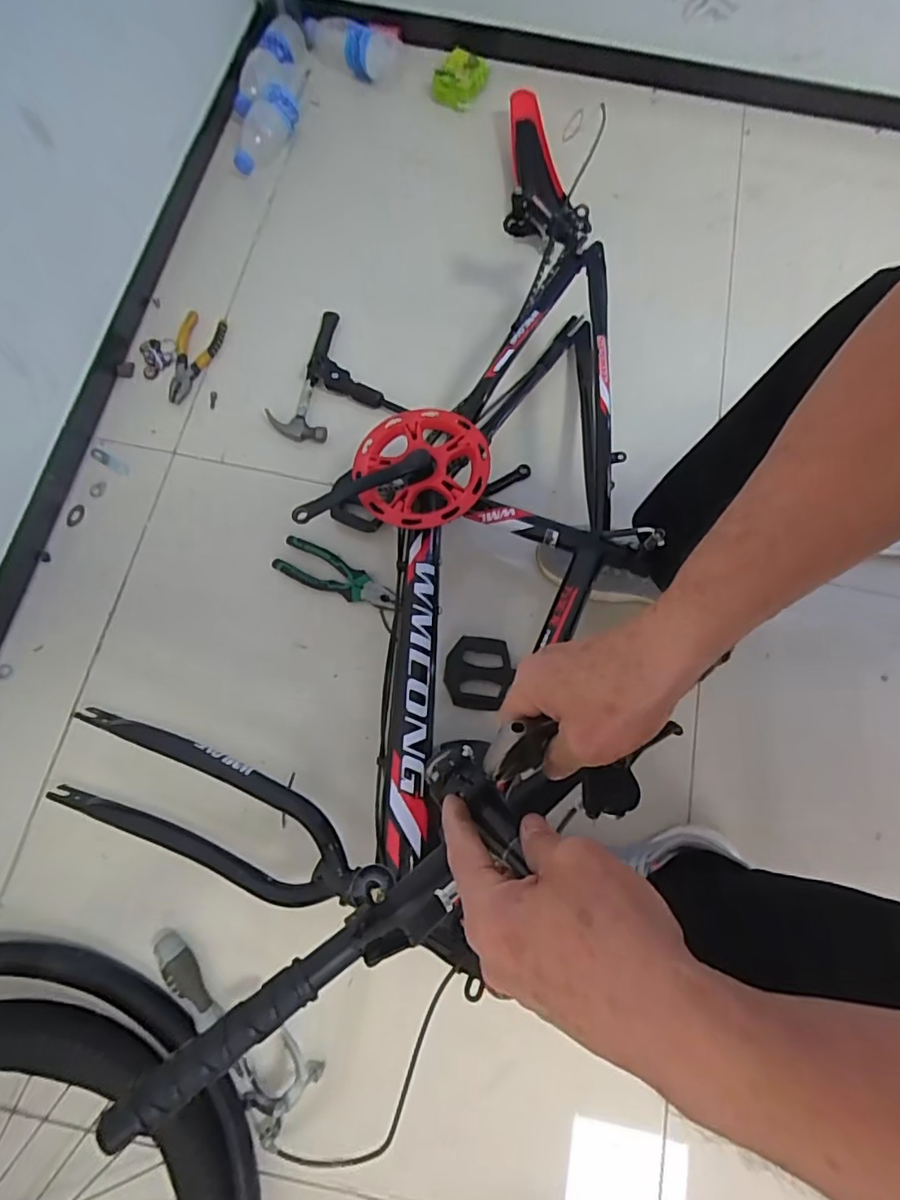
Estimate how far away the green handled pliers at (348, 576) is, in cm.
76.5
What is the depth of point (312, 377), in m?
0.825
